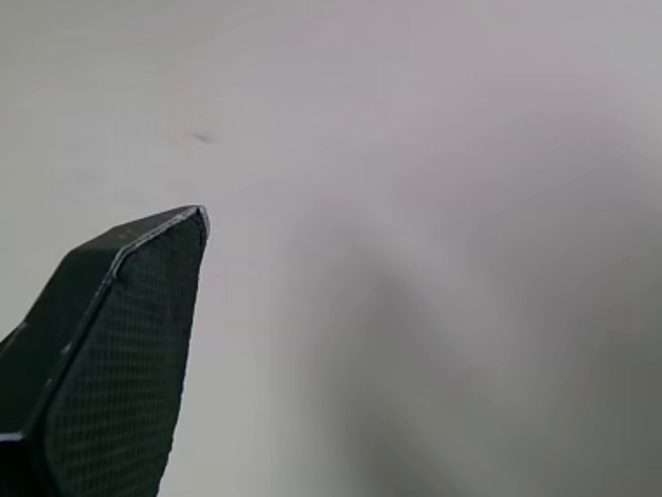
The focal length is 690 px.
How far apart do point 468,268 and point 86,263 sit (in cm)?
9.7

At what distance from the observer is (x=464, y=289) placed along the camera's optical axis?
15.1cm

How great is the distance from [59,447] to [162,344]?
0.078 ft

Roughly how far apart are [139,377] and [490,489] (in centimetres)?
7.7

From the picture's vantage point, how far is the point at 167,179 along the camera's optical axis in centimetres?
17.2

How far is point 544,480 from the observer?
0.126 meters

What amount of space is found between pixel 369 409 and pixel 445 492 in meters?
0.021

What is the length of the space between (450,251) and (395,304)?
19 millimetres

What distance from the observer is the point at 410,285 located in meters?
0.152

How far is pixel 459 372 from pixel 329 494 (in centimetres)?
3.5

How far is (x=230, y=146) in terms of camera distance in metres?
0.178

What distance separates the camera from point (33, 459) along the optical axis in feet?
0.194

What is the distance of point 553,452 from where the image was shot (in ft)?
0.420

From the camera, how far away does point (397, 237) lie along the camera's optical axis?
159mm

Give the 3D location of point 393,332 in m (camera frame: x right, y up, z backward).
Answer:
(0.013, -0.018, -0.147)

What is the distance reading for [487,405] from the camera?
0.448ft

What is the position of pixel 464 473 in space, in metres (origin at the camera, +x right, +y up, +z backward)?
(0.025, -0.042, -0.130)

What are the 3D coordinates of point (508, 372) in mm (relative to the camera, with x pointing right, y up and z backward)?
(36, -25, -139)
